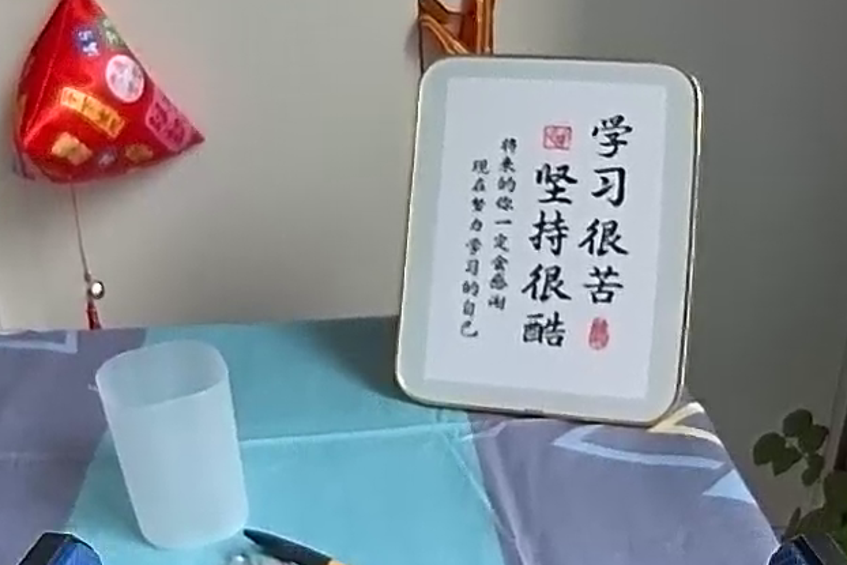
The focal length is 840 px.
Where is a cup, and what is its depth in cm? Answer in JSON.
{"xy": [170, 448], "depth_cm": 41.2}
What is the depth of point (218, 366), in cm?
44.4
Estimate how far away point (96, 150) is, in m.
0.72
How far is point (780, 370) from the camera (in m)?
0.99
